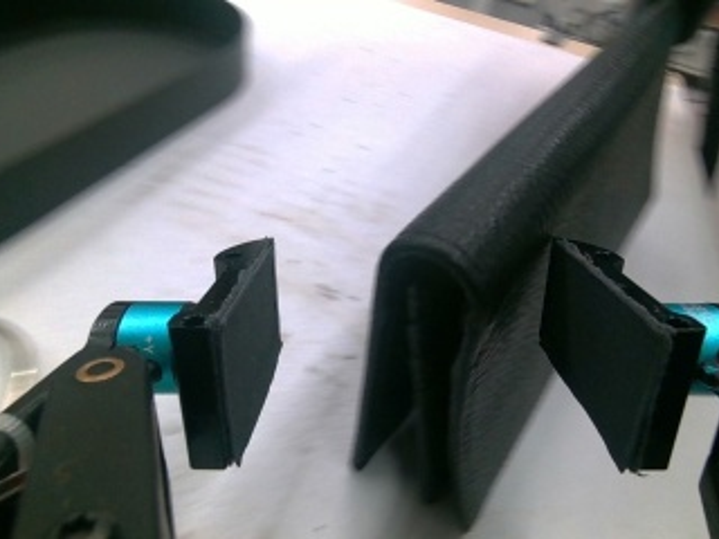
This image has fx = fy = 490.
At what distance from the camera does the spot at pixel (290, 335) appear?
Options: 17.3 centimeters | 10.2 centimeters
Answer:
17.3 centimeters
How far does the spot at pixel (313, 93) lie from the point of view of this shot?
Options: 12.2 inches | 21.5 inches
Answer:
12.2 inches
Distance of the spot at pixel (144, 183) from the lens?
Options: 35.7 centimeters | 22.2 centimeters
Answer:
22.2 centimeters
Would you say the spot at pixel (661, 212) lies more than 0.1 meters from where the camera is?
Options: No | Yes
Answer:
Yes
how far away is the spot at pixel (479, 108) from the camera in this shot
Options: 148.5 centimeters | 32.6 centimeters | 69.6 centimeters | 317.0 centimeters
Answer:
32.6 centimeters
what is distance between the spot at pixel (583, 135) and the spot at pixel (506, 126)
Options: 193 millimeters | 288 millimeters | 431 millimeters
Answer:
193 millimeters
